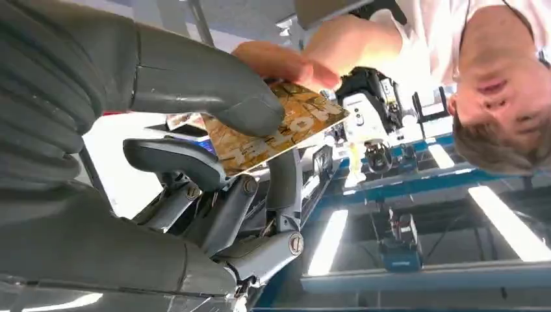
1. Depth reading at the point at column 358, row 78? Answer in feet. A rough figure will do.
Approx. 7 feet.
